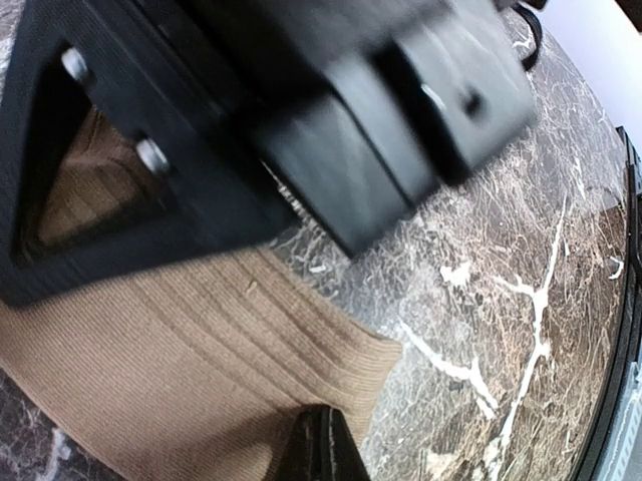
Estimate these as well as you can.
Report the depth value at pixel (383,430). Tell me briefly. From the viewpoint of this photo, pixel (383,430) is 10.7 cm away.
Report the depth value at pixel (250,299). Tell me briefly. From the viewpoint of this photo, pixel (250,299) is 10.6 cm away.
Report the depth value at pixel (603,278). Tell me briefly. From the viewpoint of this photo, pixel (603,278) is 20.4 cm away.
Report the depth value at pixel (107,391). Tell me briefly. From the viewpoint of this photo, pixel (107,391) is 8.3 cm away.
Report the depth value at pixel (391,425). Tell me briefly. From the viewpoint of this photo, pixel (391,425) is 10.9 cm away.
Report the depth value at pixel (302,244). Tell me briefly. From the viewpoint of this photo, pixel (302,244) is 11.4 cm away.
